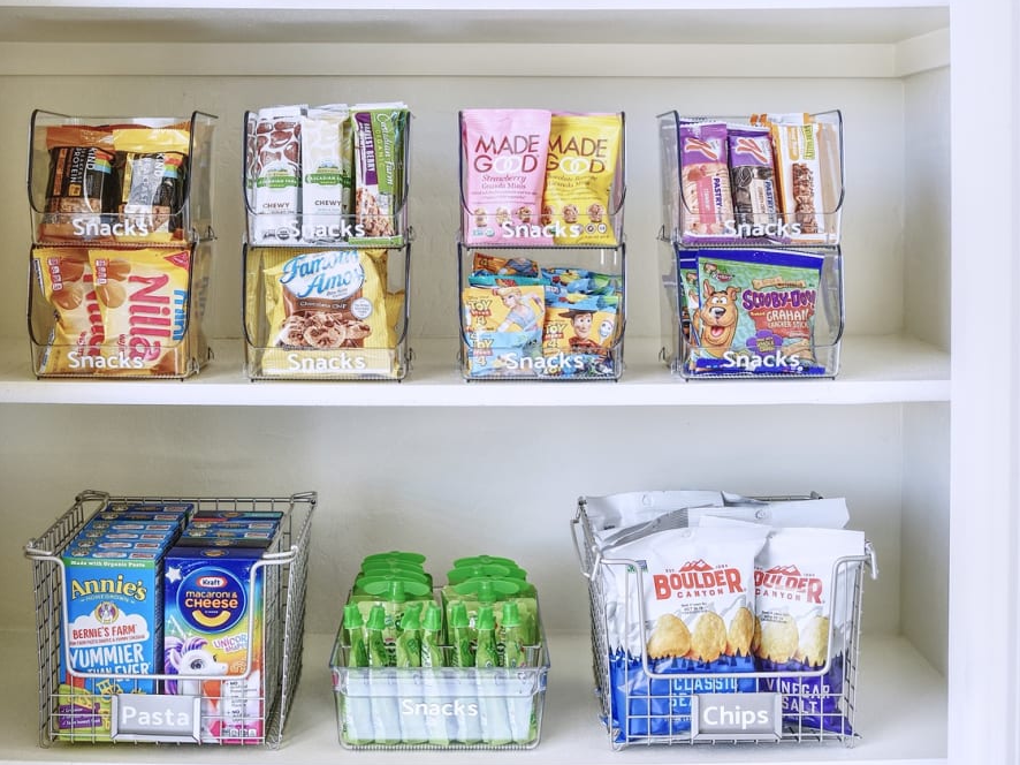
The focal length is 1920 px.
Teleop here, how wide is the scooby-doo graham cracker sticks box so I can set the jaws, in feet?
about 0.5 ft
